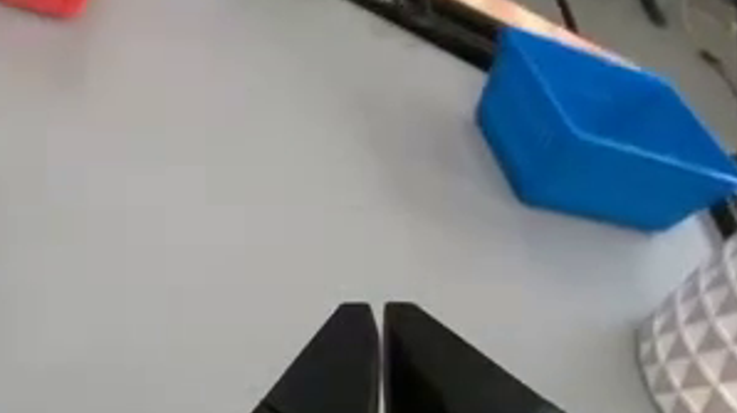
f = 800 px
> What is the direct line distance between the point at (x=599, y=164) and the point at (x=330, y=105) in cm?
~15.6 cm
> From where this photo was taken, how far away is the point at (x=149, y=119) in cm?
~37.4 cm
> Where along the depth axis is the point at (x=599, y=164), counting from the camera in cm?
~46.4 cm
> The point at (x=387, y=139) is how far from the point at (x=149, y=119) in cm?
~14.3 cm
